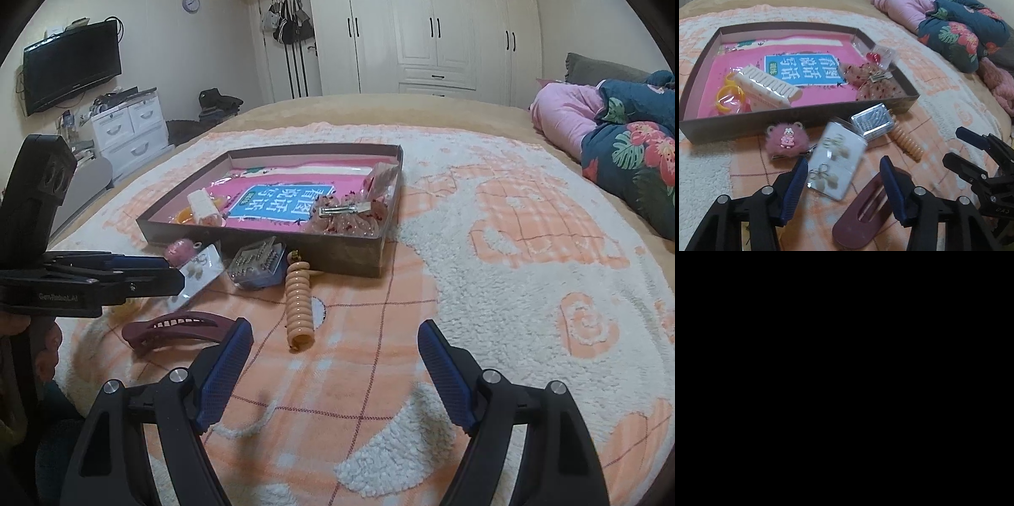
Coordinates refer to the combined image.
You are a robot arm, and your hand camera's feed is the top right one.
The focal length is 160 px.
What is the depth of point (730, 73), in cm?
17.2
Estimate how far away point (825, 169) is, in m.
0.133
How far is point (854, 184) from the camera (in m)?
0.143
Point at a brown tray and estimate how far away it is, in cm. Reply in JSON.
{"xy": [744, 124], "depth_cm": 12.4}
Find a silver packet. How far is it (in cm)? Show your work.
Location: (873, 121)
Opposite edges: (866, 109), (879, 136)
Size in pixels = sqrt((879 - 866)^2 + (136 - 109)^2) = 30 px
Real size ≈ 3.3 cm
Depth = focal length * real size / size in pixels = 160 * 3.3 / 30 = 17.6 cm
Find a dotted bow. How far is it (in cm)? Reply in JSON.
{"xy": [874, 83], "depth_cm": 22.1}
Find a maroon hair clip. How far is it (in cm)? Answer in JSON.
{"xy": [866, 213], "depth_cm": 11.4}
